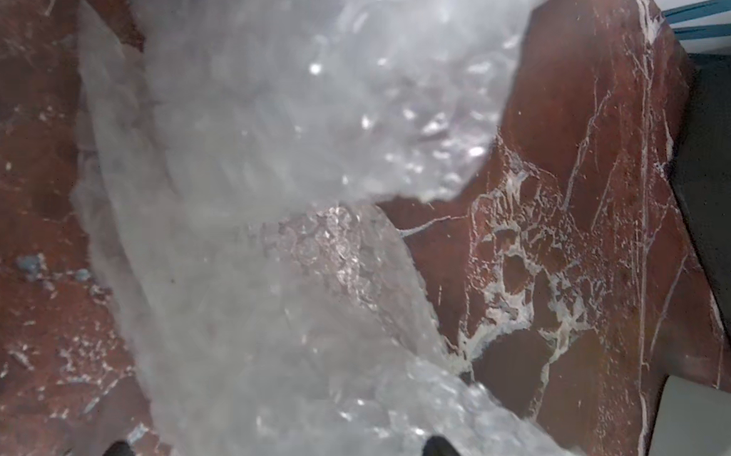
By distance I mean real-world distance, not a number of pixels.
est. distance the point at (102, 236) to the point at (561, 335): 0.28m
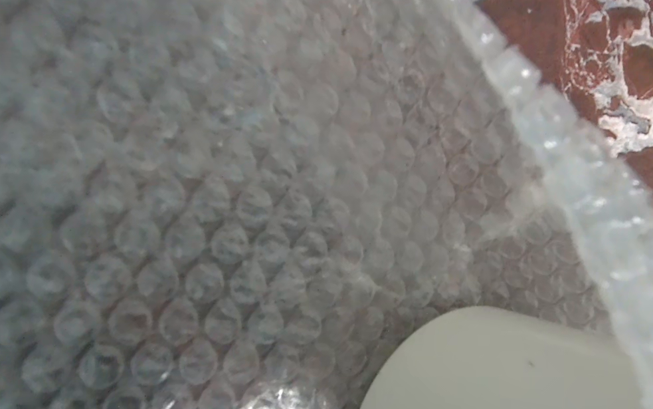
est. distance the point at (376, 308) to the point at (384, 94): 0.06m
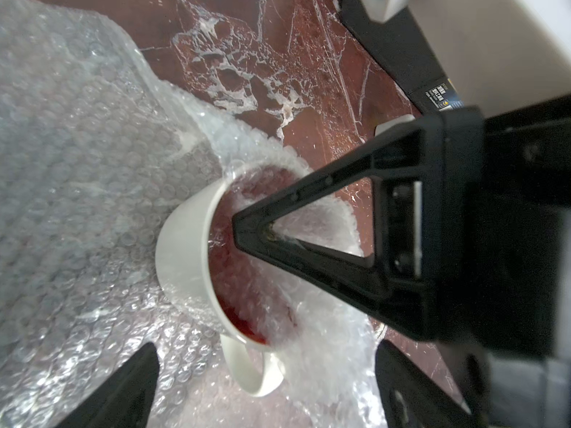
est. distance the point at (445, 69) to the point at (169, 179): 0.16m
